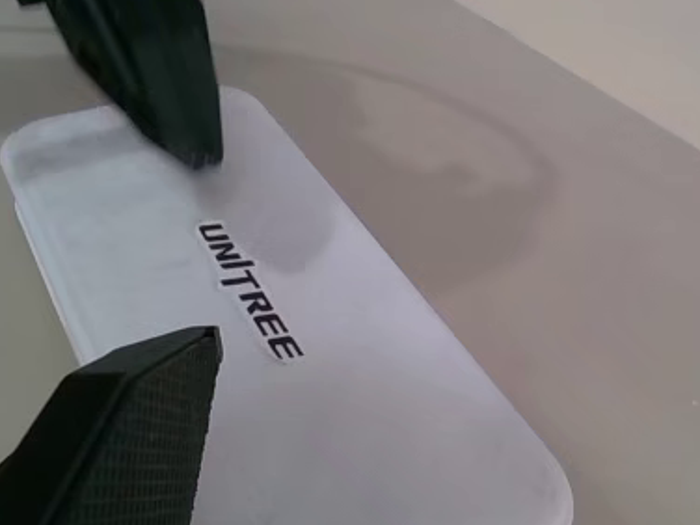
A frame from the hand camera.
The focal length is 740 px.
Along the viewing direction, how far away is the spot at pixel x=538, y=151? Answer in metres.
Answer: Depth: 0.296 metres.
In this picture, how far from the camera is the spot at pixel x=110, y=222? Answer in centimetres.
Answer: The spot at pixel x=110, y=222 sits about 21.0 centimetres away.
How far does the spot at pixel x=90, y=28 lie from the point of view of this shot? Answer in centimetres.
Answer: 18.8 centimetres from the camera.
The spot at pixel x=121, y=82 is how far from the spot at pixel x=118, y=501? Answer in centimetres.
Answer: They're about 14.0 centimetres apart.
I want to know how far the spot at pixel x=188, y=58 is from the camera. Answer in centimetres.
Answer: Maybe 18.9 centimetres.
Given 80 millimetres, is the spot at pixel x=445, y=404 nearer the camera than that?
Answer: no
